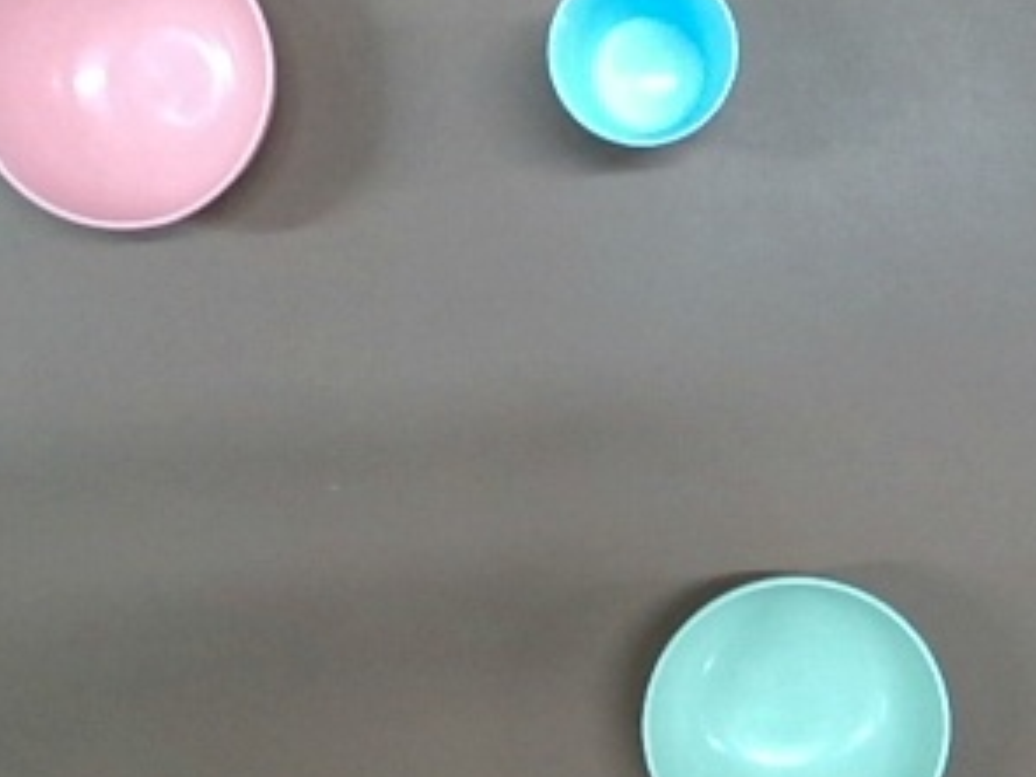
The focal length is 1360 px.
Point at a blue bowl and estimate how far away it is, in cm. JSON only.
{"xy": [642, 50], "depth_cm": 61.1}
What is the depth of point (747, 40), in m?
0.622
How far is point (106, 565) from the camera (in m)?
0.643
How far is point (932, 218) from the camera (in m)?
0.626
